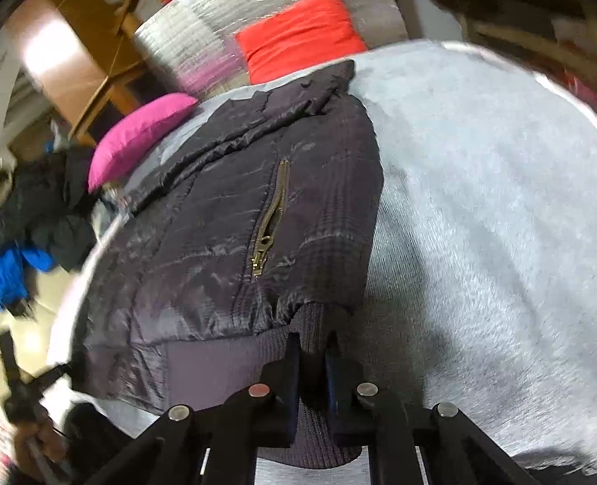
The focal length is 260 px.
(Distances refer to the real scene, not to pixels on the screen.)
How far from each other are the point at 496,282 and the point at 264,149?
28.2cm

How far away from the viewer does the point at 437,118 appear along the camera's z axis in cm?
23.8

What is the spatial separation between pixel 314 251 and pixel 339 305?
0.033 m

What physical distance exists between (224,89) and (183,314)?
3.690ft

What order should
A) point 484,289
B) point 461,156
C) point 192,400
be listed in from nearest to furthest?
point 484,289, point 192,400, point 461,156

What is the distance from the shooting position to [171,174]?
415 mm

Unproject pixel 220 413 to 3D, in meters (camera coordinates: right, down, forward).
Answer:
(-0.023, 0.048, 0.061)

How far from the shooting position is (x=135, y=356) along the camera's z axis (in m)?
0.201

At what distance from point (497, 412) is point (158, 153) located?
2.736 ft

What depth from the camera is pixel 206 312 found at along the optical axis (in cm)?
16.7

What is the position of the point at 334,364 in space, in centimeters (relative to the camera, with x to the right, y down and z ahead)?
(1.3, 4.4, 8.6)

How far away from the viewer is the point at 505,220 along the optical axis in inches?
5.29

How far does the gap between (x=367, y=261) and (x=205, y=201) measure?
0.214 meters

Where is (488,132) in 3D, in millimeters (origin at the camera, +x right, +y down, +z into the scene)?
(185, -115, 192)

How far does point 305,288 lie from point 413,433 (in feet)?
0.266

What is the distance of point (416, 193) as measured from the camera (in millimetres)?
181

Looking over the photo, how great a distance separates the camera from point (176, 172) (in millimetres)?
414

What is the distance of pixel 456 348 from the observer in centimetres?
10.7

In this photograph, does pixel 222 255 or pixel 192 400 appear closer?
pixel 192 400

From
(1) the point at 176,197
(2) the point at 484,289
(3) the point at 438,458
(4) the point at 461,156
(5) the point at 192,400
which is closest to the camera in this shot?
(3) the point at 438,458

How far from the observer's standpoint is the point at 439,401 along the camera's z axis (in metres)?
0.095

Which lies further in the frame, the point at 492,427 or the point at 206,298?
the point at 206,298

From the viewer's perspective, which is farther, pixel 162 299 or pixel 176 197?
pixel 176 197
